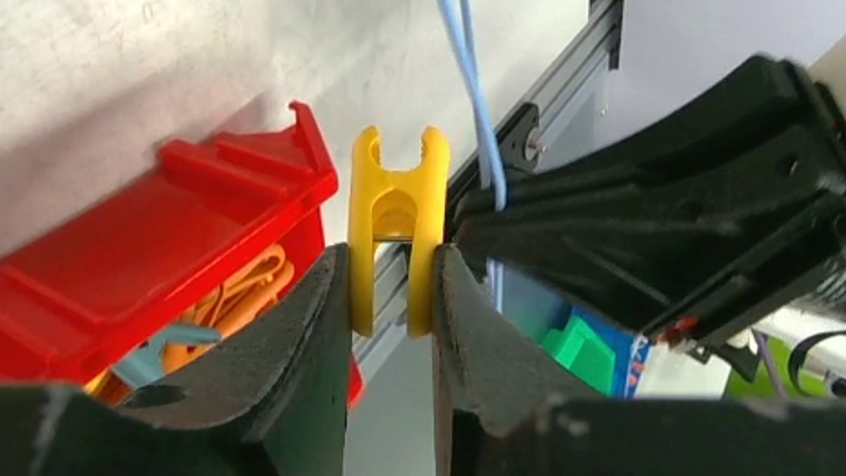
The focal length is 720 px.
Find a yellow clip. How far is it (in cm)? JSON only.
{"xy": [396, 206], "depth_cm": 16.2}
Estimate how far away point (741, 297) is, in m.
0.245
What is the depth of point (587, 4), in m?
0.670
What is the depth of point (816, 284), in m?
0.228
